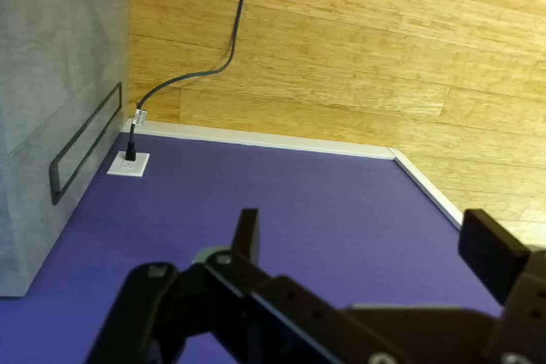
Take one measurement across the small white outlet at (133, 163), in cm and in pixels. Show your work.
Physical size ~ 7.5 cm
Endpoints: (112, 162), (146, 165)
Apparent size = sqrt((146 - 112)**2 + (165 - 162)**2) = 34 px
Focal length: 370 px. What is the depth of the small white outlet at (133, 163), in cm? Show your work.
Depth = focal length * physical size / apparent size = 370 * 7.5 / 34 = 81.6 cm
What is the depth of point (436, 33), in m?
1.135
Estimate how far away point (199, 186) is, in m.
0.858
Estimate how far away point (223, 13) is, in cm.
100.1
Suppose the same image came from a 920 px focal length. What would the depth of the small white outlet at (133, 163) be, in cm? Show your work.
Depth = focal length * physical size / apparent size = 920 * 7.5 / 34 = 202.9 cm
